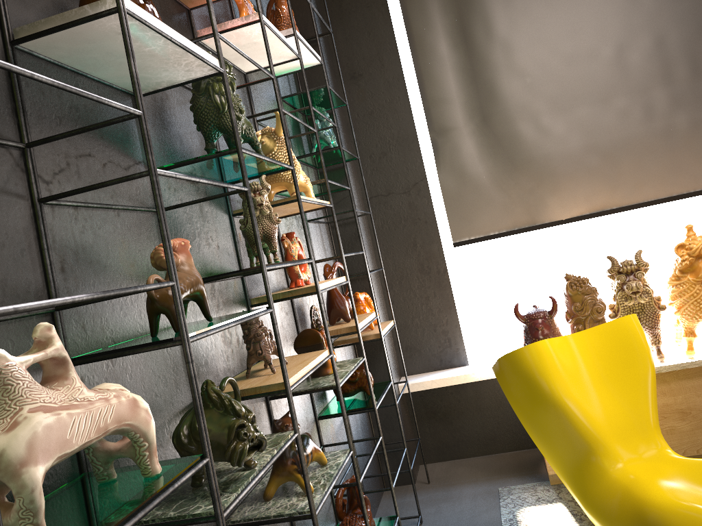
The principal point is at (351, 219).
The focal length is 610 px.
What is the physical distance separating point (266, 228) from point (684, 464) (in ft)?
5.68

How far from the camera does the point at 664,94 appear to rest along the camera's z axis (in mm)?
3607

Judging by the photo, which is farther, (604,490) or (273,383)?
(604,490)

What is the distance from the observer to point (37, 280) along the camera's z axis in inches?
46.8

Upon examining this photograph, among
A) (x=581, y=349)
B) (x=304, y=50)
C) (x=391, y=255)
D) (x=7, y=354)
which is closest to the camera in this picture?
(x=7, y=354)

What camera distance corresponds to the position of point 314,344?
7.44 ft

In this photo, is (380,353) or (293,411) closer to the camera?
(293,411)

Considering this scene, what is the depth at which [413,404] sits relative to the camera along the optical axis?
386cm

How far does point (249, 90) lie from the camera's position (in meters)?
2.73

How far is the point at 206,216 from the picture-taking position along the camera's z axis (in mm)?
2005

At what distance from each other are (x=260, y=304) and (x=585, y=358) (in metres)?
1.34

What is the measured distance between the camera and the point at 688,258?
2926 mm

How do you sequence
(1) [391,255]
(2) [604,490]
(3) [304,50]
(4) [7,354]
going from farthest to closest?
1. (1) [391,255]
2. (3) [304,50]
3. (2) [604,490]
4. (4) [7,354]

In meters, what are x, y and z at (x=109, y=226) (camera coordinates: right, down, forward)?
(-0.58, 0.02, 1.46)

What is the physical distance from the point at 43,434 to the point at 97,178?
2.49 feet

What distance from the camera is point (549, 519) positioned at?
2.78 m

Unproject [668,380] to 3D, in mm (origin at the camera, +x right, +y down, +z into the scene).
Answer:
(1570, 800, 3003)

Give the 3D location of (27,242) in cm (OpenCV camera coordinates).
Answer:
(-63, 5, 118)

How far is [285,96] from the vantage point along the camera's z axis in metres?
3.23

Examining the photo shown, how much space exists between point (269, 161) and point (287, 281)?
88 centimetres

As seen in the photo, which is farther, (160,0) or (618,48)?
(618,48)

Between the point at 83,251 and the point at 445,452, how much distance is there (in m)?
3.07

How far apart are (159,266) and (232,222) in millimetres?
729
